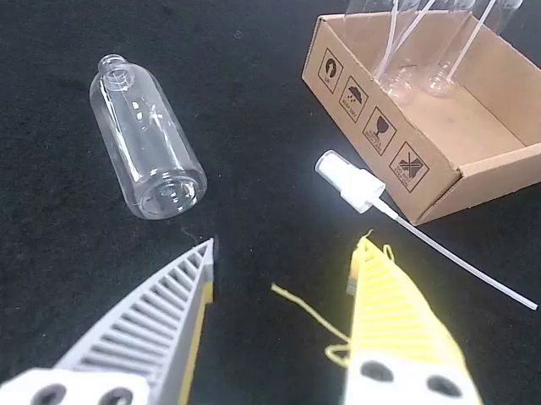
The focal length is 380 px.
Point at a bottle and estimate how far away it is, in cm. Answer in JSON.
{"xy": [161, 175], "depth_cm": 19.1}
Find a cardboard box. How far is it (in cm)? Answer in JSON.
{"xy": [455, 145], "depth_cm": 29.7}
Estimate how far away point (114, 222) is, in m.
0.21
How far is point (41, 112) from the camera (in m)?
0.25
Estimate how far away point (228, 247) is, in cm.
21.2
